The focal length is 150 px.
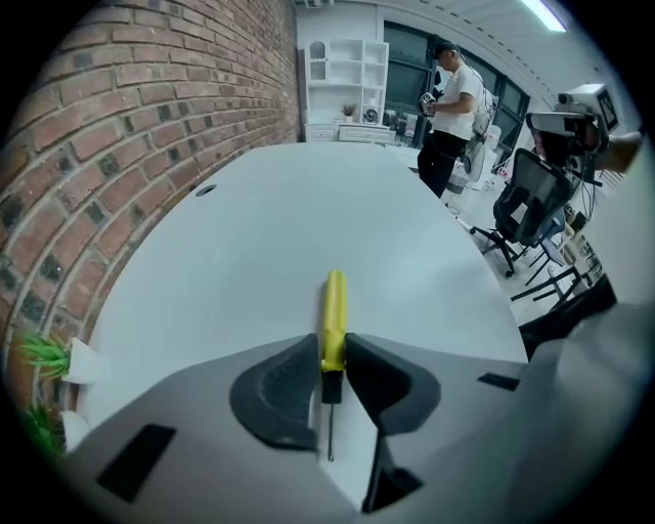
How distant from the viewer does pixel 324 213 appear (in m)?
0.214

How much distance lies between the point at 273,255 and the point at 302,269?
1.56 inches

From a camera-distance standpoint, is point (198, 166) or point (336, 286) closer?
point (336, 286)

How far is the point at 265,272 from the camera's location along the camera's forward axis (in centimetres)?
15.0

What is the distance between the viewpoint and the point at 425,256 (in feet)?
0.532

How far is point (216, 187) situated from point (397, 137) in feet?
10.300

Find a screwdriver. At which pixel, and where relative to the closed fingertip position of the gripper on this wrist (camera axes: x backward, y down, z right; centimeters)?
(335, 308), offset (-1.2, -1.5, -0.3)

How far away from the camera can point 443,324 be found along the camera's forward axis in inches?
4.41

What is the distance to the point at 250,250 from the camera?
170mm

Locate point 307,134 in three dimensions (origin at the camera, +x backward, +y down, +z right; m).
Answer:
(-1.460, -1.455, -0.240)

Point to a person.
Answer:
[450,103]

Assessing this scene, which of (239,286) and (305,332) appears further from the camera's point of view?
(239,286)

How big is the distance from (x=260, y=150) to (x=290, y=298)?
0.692 meters

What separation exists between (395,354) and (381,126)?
2125 mm

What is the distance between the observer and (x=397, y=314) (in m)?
0.121

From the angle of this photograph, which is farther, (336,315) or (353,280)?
(353,280)

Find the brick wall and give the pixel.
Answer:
(155, 114)

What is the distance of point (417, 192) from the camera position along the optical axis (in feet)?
0.881

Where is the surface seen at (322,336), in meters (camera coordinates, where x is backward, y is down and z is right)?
(-0.119, 0.061, -0.005)

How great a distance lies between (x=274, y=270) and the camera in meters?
0.151
